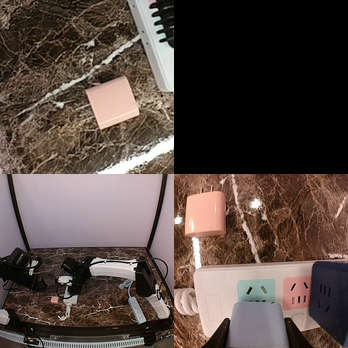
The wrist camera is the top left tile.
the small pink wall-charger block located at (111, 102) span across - 4.2 cm
